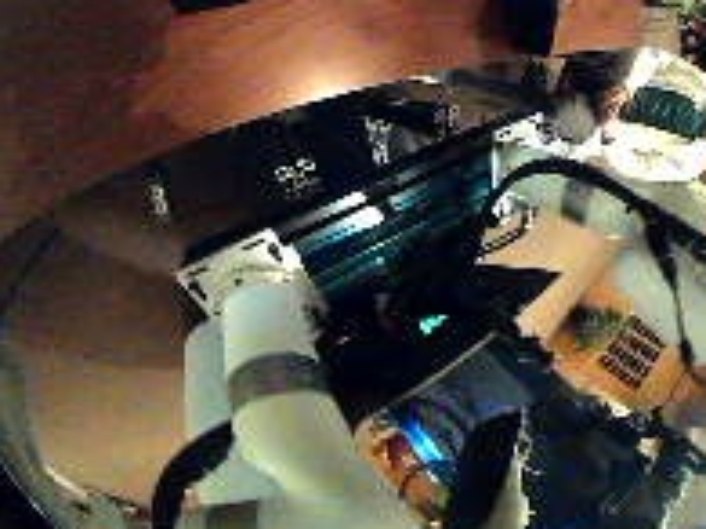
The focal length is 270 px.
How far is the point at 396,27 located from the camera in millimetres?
180

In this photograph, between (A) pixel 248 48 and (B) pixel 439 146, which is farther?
(B) pixel 439 146

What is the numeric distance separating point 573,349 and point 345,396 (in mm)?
4827

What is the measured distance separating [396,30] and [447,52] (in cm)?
6.4

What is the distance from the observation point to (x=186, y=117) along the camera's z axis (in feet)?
0.586

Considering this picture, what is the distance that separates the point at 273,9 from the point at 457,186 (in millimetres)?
337

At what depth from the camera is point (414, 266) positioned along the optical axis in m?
0.440

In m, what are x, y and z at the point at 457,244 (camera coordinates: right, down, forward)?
(0.178, -0.028, 0.453)

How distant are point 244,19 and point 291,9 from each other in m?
0.038

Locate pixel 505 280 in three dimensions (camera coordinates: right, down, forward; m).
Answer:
(0.244, 0.039, 0.417)

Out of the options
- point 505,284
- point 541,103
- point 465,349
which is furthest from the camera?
point 541,103

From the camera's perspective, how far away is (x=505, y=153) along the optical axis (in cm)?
36.6

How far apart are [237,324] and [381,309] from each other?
24.7 centimetres

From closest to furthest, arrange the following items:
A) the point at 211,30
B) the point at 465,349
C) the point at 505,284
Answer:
the point at 211,30 < the point at 465,349 < the point at 505,284

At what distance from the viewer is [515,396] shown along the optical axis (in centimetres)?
61.7

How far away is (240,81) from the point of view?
0.176 metres

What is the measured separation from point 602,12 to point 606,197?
0.391 metres

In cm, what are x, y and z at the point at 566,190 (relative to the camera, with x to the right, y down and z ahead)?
(29.4, -8.5, 29.9)

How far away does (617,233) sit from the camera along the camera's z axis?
25.5 centimetres

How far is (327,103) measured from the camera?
59.7cm

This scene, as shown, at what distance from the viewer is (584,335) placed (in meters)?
3.367

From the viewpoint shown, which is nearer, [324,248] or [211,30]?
[211,30]
